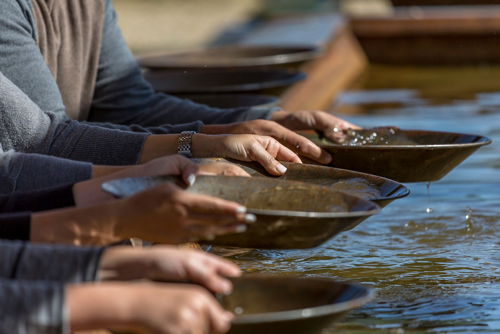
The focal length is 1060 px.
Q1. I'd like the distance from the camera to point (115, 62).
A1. Depth: 2.09 m.

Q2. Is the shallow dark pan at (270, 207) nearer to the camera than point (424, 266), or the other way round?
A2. The shallow dark pan at (270, 207) is in front.

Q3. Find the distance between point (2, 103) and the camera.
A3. That's 1.54 m.

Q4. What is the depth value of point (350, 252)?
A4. About 1.82 m.

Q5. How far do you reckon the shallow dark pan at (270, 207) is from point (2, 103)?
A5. Somewhere around 0.43 m.

